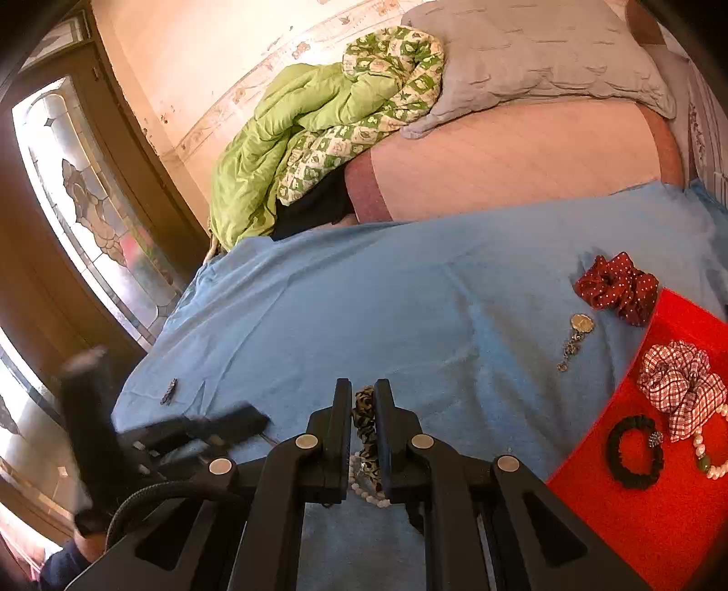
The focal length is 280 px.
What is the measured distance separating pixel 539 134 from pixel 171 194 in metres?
1.360

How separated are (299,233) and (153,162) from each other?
92.5 cm

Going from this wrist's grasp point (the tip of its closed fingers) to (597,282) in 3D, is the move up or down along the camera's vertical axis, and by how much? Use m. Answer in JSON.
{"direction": "up", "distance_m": 0.068}

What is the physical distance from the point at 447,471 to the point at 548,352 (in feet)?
0.685

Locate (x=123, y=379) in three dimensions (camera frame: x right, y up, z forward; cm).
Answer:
(-92.9, -26.2, 78.7)

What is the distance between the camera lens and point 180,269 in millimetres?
1073

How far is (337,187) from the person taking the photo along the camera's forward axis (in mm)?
632

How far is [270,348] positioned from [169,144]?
4.145ft

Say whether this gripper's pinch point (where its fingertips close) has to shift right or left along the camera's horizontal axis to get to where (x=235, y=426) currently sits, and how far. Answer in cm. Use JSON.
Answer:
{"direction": "left", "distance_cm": 9.4}

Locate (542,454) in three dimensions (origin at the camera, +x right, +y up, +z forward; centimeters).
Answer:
(13.1, -10.1, 14.9)

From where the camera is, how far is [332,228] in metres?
0.596

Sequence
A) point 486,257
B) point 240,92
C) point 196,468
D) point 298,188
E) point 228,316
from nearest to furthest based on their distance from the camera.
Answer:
1. point 196,468
2. point 486,257
3. point 228,316
4. point 298,188
5. point 240,92

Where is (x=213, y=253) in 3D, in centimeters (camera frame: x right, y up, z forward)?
(-50.2, 20.7, 85.9)

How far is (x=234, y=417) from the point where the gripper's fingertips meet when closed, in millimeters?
130

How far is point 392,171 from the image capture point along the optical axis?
0.516 m

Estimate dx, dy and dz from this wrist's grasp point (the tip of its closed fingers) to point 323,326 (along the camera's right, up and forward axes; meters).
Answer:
(-0.050, 0.019, 0.253)

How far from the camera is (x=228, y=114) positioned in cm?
77.2

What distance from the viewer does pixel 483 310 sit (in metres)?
0.280

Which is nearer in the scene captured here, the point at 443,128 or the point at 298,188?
the point at 443,128

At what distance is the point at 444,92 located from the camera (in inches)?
15.12

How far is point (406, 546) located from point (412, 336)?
0.692 feet

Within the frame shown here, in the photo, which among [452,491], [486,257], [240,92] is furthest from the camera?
[240,92]

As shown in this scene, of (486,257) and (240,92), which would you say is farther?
(240,92)

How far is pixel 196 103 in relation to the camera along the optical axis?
0.759 m

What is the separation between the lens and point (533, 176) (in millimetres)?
396

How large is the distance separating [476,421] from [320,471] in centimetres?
17.1

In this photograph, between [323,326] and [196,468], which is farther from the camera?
[323,326]
